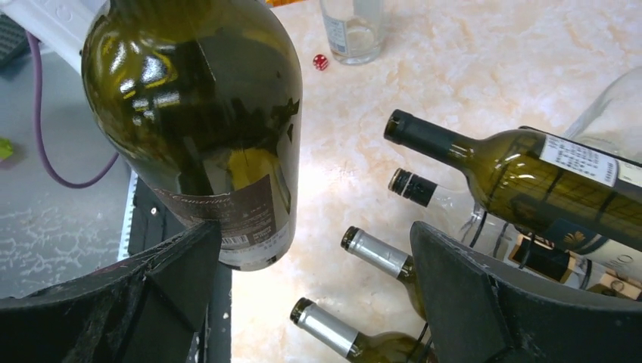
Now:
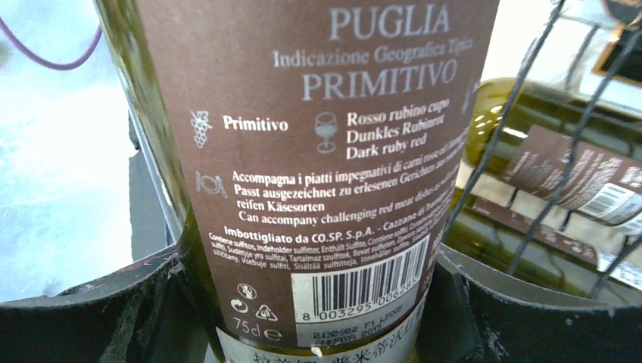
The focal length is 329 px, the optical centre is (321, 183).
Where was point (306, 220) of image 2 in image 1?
out of view
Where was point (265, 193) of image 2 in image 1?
out of view
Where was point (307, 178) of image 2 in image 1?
out of view
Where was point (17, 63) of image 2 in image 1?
[29, 166]
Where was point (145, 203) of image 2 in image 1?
hidden
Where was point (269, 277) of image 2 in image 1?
out of view
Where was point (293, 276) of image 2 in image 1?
out of view
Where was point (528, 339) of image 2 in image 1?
on the gripper
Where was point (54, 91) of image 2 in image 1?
[60, 197]
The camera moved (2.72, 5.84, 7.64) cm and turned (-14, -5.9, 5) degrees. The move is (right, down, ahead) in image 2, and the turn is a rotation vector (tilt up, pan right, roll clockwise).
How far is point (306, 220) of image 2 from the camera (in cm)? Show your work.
Same point in image 1: out of view, so can't triangulate
Estimated depth ≈ 5.2 cm
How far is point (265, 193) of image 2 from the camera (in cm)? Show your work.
Same point in image 1: out of view, so can't triangulate
Estimated depth ≈ 5.0 cm
